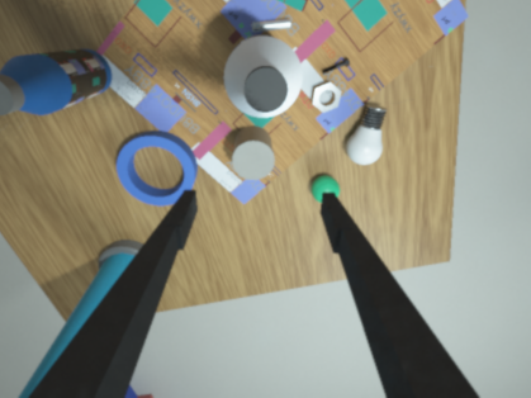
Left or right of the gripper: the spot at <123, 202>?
left
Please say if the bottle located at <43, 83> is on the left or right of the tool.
left
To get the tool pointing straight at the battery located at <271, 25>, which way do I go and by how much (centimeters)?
1.2 cm to the right and 8.4 cm up
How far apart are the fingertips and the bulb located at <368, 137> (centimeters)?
approx. 26.8 cm
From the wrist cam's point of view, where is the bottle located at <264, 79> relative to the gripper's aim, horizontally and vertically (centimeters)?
0.3 cm to the right and 4.8 cm up
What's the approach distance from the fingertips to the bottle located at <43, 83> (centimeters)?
approx. 13.5 cm
